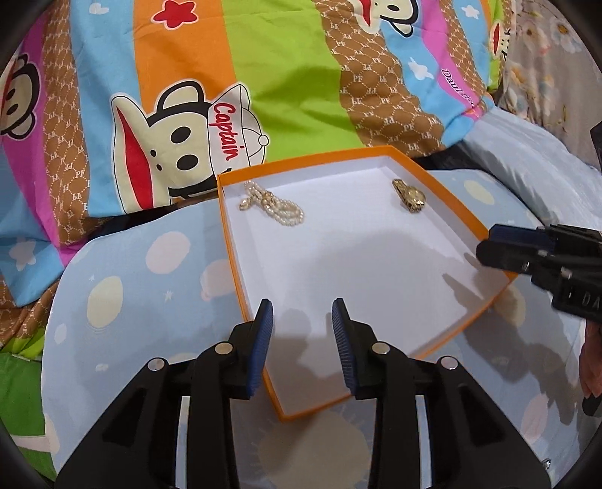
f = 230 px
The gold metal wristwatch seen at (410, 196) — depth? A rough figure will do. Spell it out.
twenty-one centimetres
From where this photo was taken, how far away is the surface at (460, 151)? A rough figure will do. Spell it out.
thirty-two centimetres
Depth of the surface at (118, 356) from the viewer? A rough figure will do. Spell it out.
twelve centimetres
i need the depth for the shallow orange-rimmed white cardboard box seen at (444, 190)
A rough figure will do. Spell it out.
twenty centimetres
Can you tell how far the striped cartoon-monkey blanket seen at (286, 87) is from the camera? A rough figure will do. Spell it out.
twenty-six centimetres
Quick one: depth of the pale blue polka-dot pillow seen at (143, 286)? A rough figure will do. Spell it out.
sixteen centimetres
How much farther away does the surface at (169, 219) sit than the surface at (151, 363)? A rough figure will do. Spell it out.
fifteen centimetres
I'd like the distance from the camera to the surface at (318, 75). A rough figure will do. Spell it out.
twenty-six centimetres
